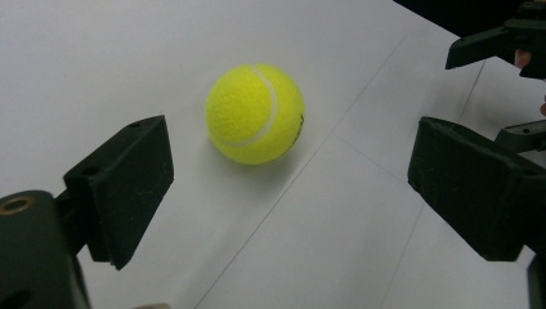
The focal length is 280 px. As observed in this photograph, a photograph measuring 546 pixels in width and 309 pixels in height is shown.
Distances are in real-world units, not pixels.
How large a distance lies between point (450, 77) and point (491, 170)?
29.9 centimetres

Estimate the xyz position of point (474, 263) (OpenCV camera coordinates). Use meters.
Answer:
(0.149, 0.080, 0.204)

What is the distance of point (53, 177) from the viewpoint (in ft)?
0.576

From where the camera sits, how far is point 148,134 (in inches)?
3.28

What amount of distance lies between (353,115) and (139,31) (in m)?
0.208

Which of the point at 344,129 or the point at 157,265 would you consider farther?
the point at 344,129

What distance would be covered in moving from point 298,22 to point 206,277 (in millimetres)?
269

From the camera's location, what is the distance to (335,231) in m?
0.195

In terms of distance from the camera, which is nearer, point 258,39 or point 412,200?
point 412,200

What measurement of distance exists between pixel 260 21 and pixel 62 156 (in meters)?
0.220

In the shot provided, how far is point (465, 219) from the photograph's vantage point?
0.074 metres

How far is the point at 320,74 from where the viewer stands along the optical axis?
0.272 m

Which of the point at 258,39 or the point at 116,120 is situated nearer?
the point at 116,120

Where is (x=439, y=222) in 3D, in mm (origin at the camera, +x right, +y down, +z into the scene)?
(130, 52, 216)

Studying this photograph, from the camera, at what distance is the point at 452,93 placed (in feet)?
0.979

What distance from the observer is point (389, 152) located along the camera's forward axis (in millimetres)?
241

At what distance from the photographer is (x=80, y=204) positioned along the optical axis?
2.51 inches

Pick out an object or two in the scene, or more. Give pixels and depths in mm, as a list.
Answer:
- ball (255,112): 158 mm
